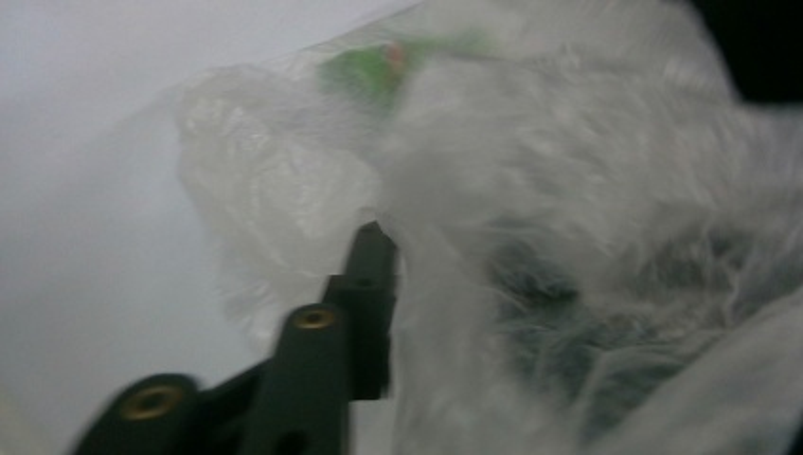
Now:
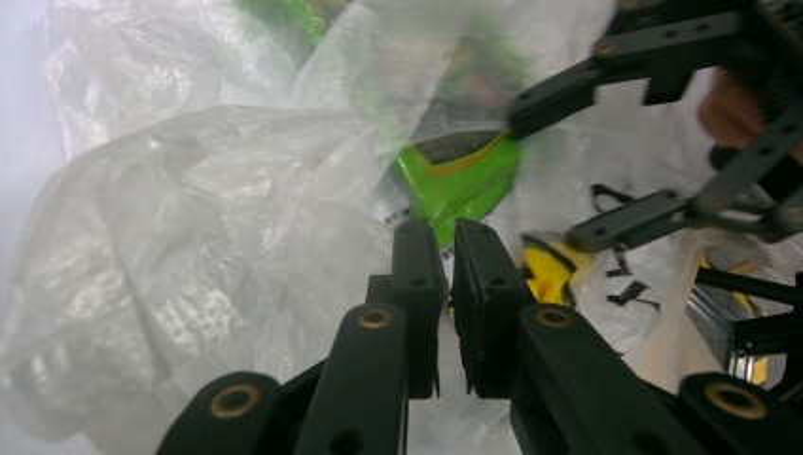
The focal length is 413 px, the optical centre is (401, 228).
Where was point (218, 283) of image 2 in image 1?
hidden
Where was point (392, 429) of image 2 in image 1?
on the gripper
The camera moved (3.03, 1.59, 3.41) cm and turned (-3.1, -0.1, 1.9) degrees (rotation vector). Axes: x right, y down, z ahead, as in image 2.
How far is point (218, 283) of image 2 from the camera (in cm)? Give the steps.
In image 1: hidden, so can't triangulate
Estimated depth ≈ 11.5 cm
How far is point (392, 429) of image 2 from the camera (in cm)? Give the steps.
In image 1: it moves with the camera, so can't triangulate
Estimated depth ≈ 5.0 cm
